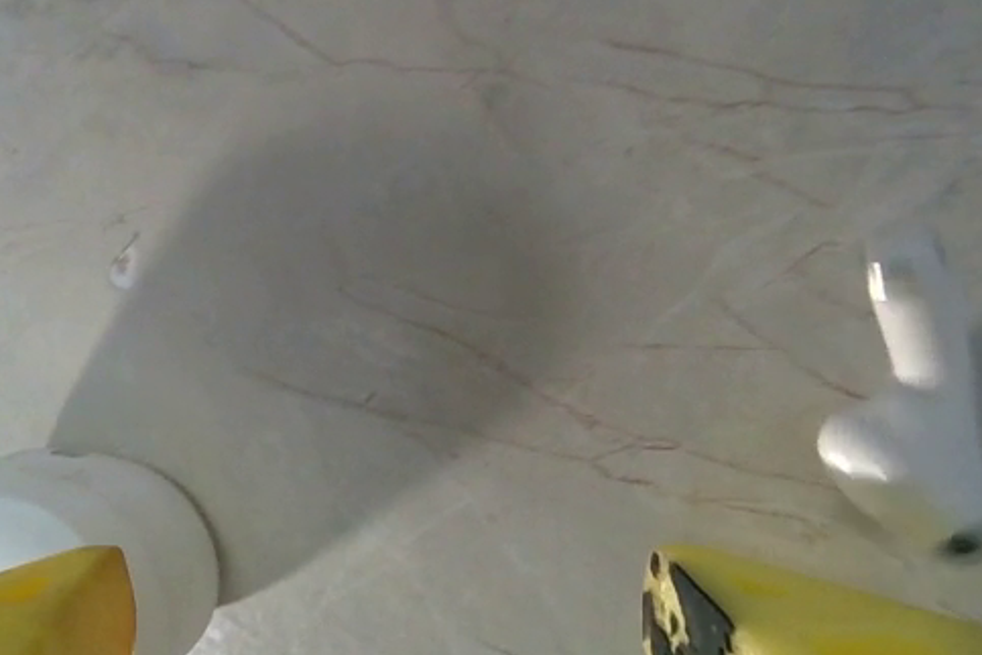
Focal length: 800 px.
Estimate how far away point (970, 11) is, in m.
0.072
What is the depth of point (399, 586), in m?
0.122
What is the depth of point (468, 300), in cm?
10.5
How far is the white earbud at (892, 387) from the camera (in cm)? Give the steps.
True size ≈ 3.2 cm
Edge pixels: (870, 247), (918, 544)
Apparent size = √((918 - 870)² + (544 - 247)²) = 301 px
Depth = focal length · true size / apparent size = 800 · 3.2 / 301 = 8.5 cm
